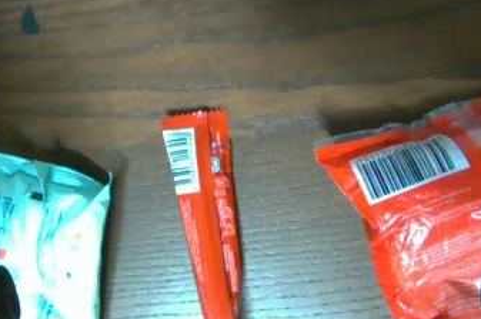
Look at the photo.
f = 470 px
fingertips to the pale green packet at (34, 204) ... 17.0 cm.
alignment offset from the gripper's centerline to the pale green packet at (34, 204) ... 10.3 cm to the left and 5.9 cm down.
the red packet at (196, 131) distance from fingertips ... 14.6 cm.
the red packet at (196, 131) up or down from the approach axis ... Down.
